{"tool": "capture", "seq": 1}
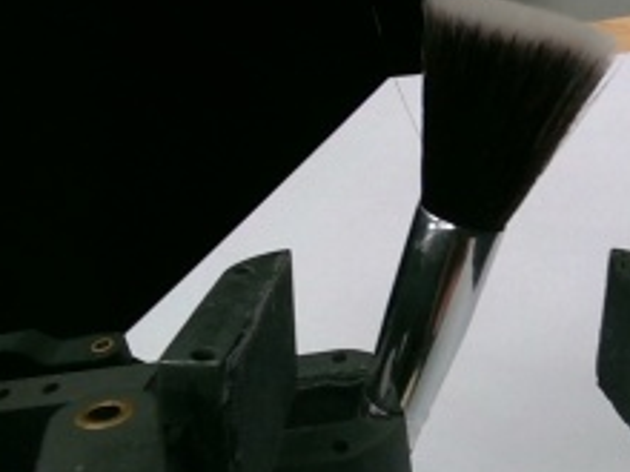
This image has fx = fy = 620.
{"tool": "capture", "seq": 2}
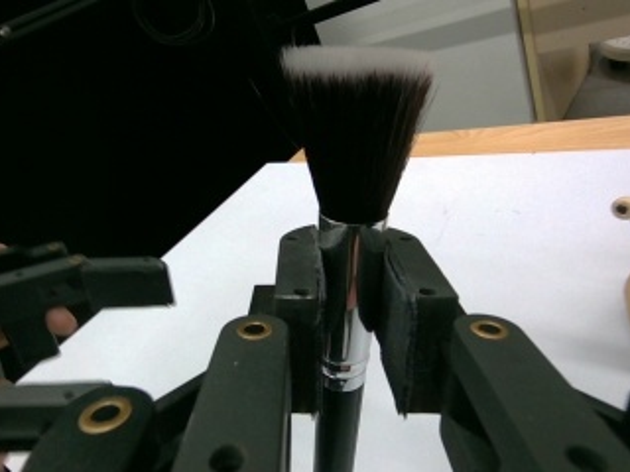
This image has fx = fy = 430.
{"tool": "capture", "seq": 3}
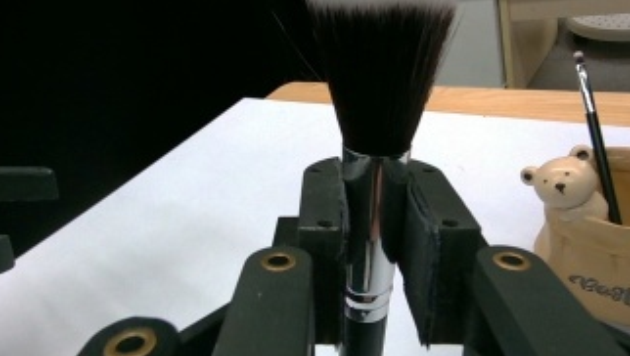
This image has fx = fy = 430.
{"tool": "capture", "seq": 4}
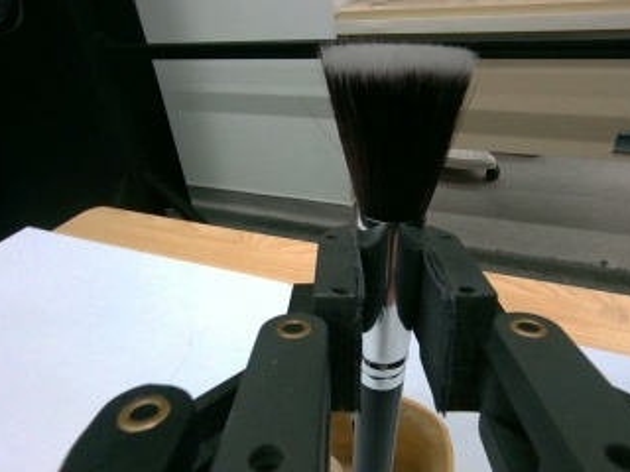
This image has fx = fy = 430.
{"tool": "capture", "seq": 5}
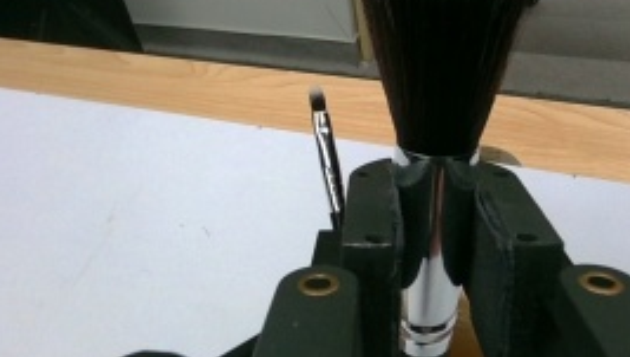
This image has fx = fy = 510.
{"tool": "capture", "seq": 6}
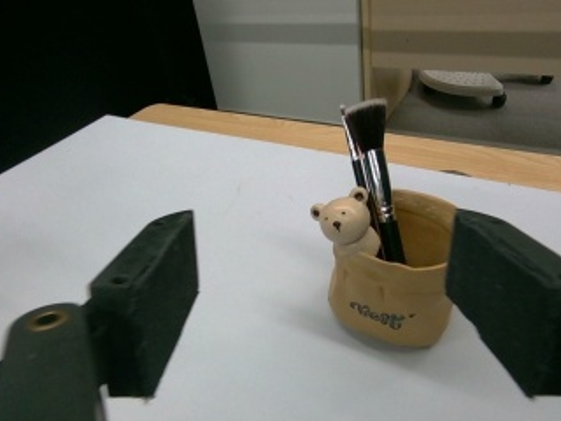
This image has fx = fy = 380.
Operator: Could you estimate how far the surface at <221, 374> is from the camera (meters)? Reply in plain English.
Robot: Looks like 0.248 meters.
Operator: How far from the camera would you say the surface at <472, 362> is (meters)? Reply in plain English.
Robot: 0.226 meters from the camera.
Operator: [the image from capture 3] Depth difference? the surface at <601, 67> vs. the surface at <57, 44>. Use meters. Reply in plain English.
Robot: Around 0.420 meters deeper.
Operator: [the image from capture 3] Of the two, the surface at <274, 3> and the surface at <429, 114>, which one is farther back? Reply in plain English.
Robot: The surface at <274, 3> is further away.
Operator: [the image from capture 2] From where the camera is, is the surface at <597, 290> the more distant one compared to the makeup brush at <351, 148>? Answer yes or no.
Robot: yes
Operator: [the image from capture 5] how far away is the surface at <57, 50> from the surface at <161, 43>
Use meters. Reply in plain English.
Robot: ~1.265 meters
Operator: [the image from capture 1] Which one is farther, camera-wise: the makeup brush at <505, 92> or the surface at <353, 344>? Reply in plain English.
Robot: The surface at <353, 344> is further.
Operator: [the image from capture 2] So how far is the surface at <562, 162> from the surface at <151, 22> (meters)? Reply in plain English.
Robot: 1.322 meters
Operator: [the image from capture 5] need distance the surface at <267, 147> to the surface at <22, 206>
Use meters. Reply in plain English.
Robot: It comes to 0.150 meters.
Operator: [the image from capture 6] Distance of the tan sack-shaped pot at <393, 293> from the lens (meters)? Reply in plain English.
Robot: Roughly 0.208 meters.
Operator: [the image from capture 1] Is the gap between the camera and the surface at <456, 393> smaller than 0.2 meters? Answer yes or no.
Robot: no
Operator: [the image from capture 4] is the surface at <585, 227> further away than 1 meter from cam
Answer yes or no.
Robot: yes
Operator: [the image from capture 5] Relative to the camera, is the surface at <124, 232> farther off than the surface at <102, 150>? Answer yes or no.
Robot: no
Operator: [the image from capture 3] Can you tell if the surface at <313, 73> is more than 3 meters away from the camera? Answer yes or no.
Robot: no
